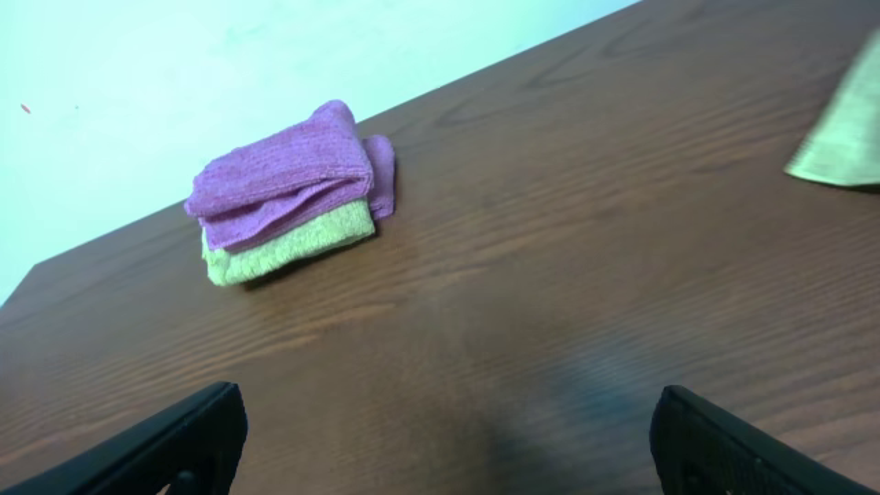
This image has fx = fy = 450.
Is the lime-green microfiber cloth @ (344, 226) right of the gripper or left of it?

The lime-green microfiber cloth @ (344, 226) is positioned to the gripper's left.

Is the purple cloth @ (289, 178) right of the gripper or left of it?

The purple cloth @ (289, 178) is positioned to the gripper's left.

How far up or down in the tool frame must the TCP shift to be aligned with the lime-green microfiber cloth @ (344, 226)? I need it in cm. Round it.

The TCP, moving up or down in the gripper frame to center on the lime-green microfiber cloth @ (344, 226), needs to go 8 centimetres down.

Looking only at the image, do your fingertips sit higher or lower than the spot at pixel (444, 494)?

In the image, the fingertips appear higher than the spot at pixel (444, 494).

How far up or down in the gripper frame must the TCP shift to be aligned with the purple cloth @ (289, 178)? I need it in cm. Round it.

In the gripper's frame, the vertical correction needed to align with the purple cloth @ (289, 178) is 3 centimetres down.

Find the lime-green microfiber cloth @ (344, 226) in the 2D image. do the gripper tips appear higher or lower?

In the 2D image, the gripper tips appear lower than the lime-green microfiber cloth @ (344, 226).

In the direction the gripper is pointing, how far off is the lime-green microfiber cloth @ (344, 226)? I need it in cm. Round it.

Along the gripper's pointing direction, the lime-green microfiber cloth @ (344, 226) lies ahead of the fingertips by 28 centimetres.

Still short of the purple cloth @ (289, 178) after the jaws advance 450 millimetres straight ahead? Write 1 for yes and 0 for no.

0

